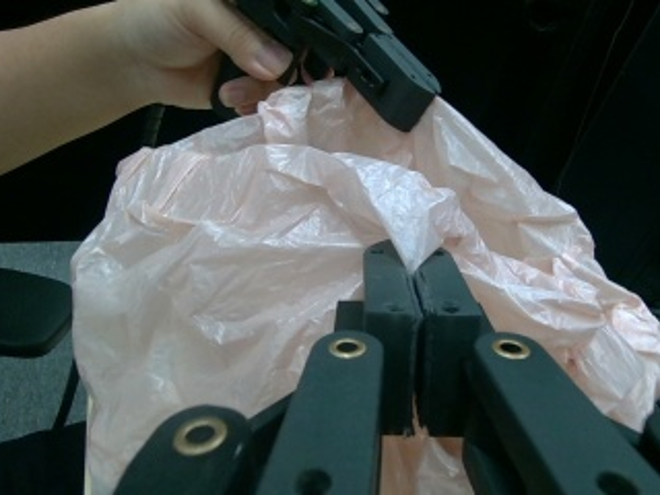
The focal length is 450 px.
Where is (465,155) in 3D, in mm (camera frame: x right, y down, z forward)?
(58, -39, 187)

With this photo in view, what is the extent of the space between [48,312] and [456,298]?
18.05 inches

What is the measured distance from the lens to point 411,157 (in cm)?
20.6

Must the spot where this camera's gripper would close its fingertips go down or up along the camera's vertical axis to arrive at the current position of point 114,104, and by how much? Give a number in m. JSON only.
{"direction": "up", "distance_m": 0.097}

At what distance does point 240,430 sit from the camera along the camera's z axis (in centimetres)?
5.9

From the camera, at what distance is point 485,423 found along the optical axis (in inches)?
2.69

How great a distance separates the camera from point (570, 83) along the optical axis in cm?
146.1

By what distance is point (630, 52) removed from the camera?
4.457 ft

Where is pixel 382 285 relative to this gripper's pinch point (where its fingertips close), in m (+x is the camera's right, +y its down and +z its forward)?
(-0.007, 0.001, -0.025)

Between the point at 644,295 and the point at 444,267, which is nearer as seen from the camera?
the point at 444,267

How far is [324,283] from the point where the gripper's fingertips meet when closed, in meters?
0.02

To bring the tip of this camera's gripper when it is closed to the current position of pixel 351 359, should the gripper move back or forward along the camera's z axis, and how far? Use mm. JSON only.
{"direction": "back", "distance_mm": 44}

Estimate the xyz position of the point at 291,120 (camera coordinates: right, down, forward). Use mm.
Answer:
(-17, -57, 203)

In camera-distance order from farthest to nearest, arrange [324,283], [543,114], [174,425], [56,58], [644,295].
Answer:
[644,295]
[543,114]
[56,58]
[324,283]
[174,425]

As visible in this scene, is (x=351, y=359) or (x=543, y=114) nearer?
(x=351, y=359)

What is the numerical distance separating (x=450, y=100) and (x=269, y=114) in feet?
5.05

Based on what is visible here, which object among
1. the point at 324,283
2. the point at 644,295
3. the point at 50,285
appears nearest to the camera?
the point at 324,283

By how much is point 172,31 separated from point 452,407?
235 mm

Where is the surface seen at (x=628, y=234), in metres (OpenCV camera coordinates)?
(1.097, -0.049, 1.562)

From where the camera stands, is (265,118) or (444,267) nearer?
(444,267)

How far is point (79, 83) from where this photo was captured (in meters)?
0.28

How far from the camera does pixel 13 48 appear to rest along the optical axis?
0.928ft

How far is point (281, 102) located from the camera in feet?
0.68

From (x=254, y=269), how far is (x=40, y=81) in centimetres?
24.3

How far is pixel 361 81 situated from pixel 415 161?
0.141 feet

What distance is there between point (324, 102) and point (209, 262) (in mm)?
113

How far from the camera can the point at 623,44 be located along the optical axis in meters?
1.36
